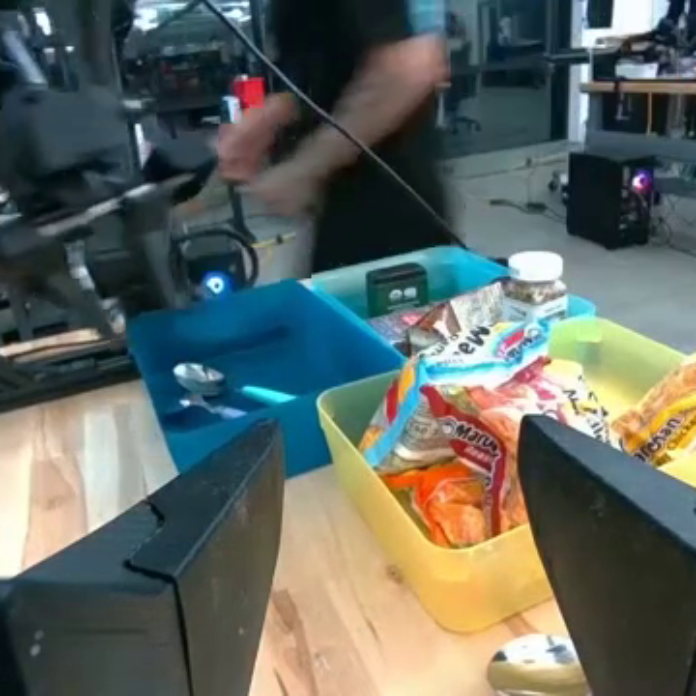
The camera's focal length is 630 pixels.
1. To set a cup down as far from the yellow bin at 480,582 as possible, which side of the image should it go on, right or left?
left
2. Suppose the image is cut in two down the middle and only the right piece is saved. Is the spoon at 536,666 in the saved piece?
yes
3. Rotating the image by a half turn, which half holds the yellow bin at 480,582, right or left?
left
